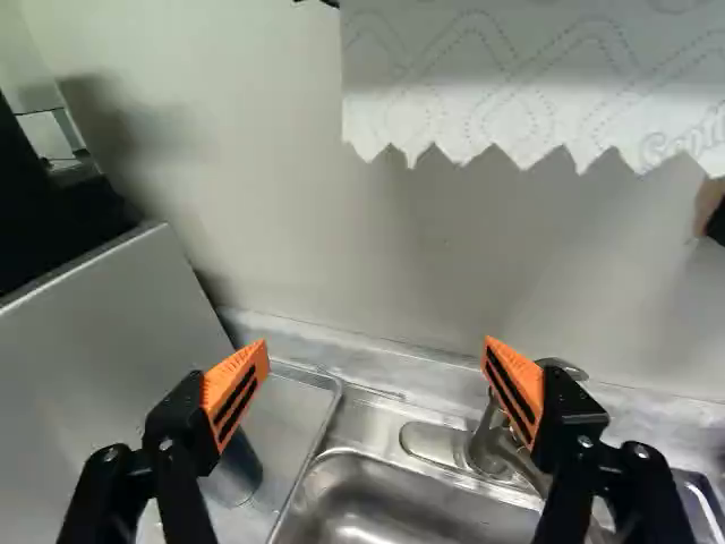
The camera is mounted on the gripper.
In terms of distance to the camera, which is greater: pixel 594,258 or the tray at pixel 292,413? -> tray at pixel 292,413
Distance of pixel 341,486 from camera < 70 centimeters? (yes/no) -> yes
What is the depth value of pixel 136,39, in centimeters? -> 31.0
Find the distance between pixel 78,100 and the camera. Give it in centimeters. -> 38.4
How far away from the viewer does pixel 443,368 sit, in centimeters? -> 44.8
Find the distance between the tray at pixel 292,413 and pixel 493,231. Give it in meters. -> 0.440
